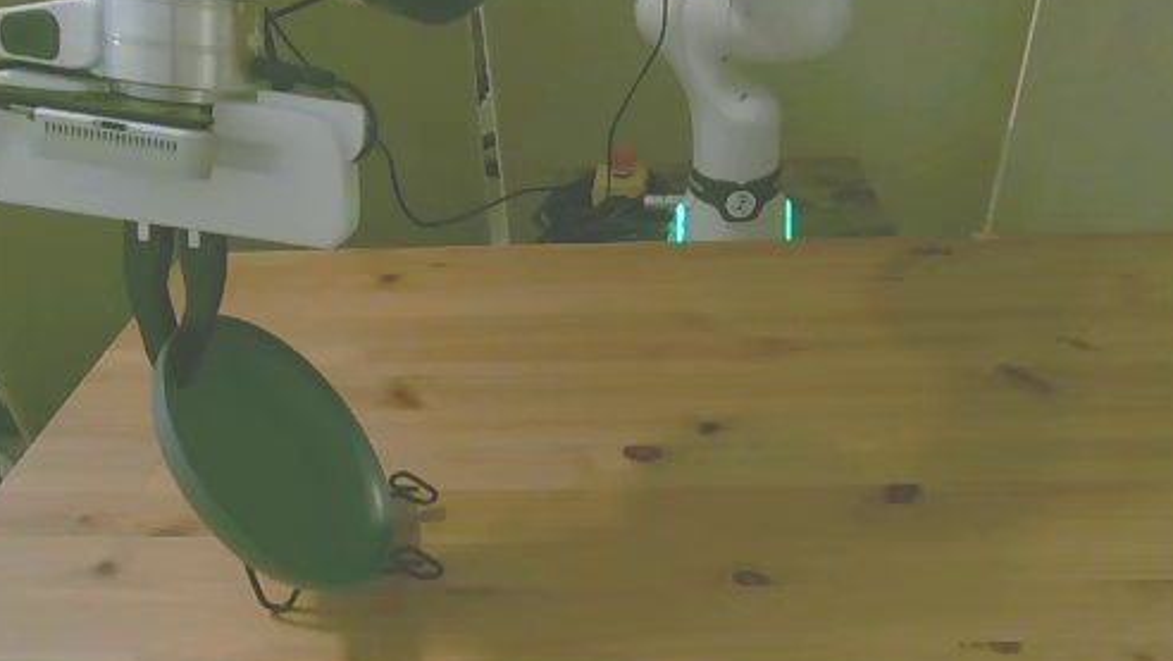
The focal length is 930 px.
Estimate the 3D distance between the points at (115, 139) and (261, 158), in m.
0.07
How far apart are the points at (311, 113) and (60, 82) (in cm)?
12.3
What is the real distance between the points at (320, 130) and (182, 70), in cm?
7.0
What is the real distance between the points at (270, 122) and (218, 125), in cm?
2.9
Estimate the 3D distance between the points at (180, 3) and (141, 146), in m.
0.09
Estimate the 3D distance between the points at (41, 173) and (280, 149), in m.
0.13
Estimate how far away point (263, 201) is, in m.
0.50
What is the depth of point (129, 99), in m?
0.47
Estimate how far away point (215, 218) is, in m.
0.50
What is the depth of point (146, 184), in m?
0.49
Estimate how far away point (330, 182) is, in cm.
49.4
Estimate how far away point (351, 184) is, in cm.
51.2
